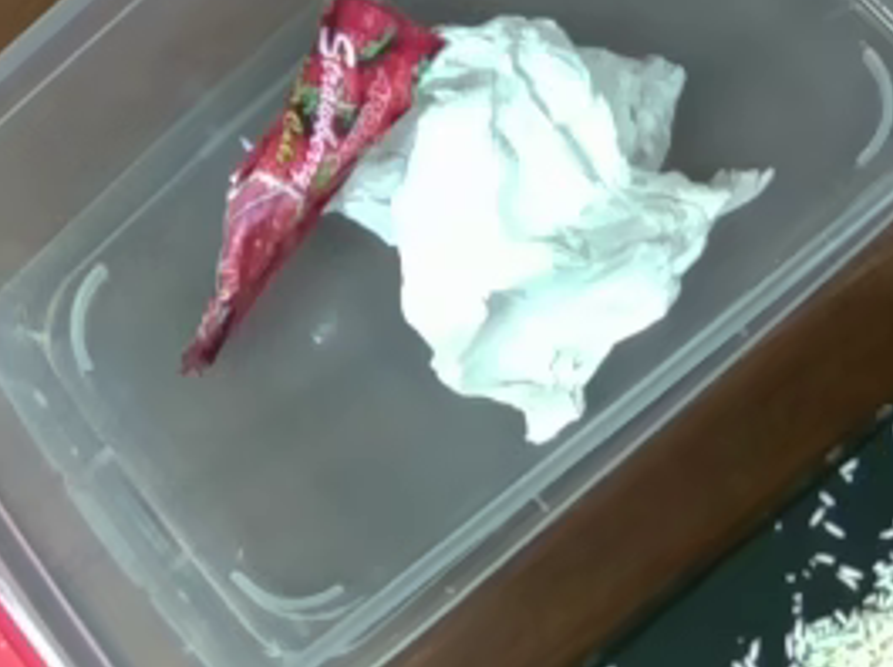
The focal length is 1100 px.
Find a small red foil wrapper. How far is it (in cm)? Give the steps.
Pixel: (348, 99)
Edges: (194, 372), (392, 12)
Span in the image = √((392 − 194)² + (372 − 12)²) = 411 px
Real span ≈ 13.6 cm
Depth = focal length × real span / span in the image = 1100 × 13.6 / 411 = 36.4 cm
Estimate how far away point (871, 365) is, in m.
0.35
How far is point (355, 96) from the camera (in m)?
0.35
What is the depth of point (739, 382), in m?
0.35
